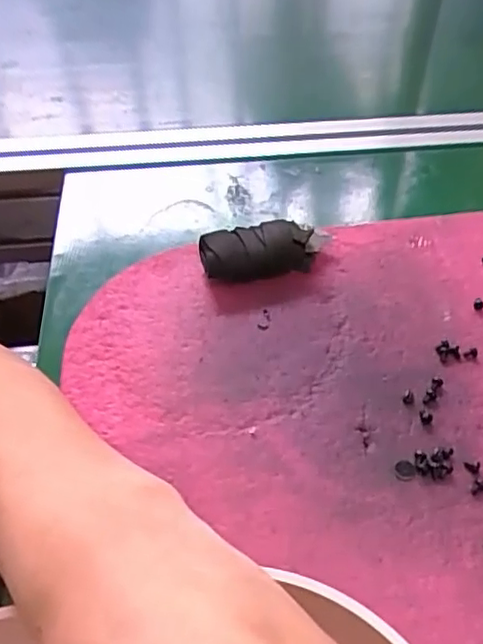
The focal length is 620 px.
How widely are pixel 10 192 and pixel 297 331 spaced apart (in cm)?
25.1

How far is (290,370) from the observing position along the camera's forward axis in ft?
0.952

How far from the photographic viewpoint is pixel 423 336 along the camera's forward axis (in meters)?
0.303

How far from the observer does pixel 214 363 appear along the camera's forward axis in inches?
11.61

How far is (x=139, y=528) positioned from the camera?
0.162 metres

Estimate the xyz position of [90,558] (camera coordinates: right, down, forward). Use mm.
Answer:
(-37, 59, 153)

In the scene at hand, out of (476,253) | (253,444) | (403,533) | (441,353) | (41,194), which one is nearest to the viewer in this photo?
(403,533)

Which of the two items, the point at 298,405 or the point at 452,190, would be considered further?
the point at 452,190

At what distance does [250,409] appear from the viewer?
27.6cm

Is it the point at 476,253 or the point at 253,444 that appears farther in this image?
the point at 476,253

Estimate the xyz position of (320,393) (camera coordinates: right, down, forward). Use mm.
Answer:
(36, 33, 282)

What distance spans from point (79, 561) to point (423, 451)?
157mm

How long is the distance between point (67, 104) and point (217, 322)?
134.0 centimetres

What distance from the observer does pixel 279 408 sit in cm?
27.7

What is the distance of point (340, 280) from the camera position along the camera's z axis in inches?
13.03

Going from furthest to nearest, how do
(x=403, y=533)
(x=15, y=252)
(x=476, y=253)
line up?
(x=15, y=252) → (x=476, y=253) → (x=403, y=533)

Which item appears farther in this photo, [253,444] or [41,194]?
[41,194]

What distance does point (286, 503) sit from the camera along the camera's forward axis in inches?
9.74

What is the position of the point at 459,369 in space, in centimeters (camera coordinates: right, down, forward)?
(10.5, 2.3, 29.2)

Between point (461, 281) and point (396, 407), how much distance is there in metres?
0.095

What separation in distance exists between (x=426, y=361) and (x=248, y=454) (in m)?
0.099

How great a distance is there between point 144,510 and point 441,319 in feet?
0.647

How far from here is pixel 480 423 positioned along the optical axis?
272 mm
